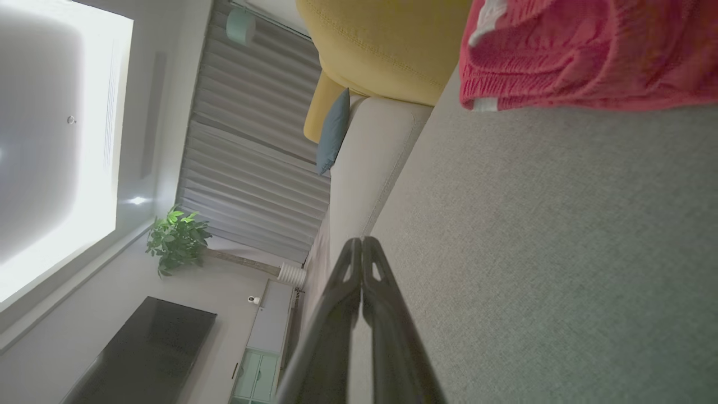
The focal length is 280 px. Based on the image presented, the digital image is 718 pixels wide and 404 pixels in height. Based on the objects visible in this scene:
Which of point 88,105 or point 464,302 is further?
point 88,105

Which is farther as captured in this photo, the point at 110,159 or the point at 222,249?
the point at 222,249

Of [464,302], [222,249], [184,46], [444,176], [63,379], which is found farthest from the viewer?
[222,249]

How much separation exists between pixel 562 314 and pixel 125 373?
3.048 m

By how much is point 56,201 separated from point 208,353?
1.953 meters

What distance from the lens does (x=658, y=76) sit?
11.5 centimetres

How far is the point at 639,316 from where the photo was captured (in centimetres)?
11.7

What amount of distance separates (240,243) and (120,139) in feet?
6.717

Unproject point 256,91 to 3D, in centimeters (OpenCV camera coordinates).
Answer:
(-129.7, -166.5, 343.9)

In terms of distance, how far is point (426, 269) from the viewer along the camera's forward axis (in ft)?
0.877

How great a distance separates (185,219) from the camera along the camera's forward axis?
3425 millimetres

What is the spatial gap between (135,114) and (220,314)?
2397mm

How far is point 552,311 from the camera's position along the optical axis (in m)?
0.152

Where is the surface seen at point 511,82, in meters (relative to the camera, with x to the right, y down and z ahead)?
(0.092, -0.086, 0.165)

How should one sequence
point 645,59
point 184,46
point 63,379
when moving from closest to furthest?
point 645,59, point 63,379, point 184,46

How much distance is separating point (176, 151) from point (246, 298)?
217.5 centimetres

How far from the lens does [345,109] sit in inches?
68.23

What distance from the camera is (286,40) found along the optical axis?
10.553ft

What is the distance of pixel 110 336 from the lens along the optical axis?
240.1 centimetres

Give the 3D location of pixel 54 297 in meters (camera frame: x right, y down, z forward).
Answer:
(-2.855, 0.683, 2.442)

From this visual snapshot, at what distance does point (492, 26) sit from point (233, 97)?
3.971 meters

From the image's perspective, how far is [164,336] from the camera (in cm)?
253.2

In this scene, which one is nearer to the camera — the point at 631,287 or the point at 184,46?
the point at 631,287
